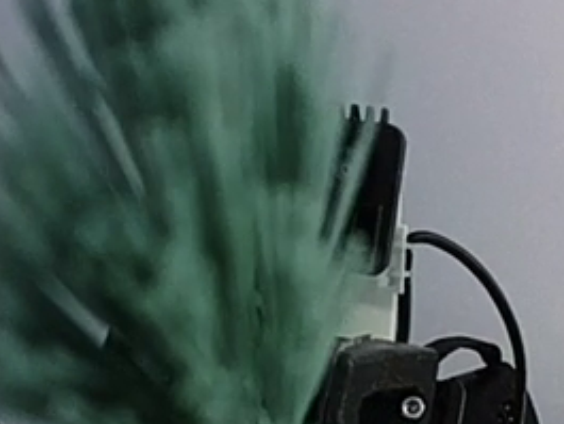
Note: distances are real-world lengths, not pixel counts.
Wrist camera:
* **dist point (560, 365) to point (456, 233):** 19.7 centimeters
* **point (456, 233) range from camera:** 67.3 centimeters
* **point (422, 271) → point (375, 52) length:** 21.6 centimeters
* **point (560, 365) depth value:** 71.5 centimeters
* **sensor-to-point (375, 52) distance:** 62.4 centimeters
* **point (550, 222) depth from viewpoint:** 67.0 centimeters
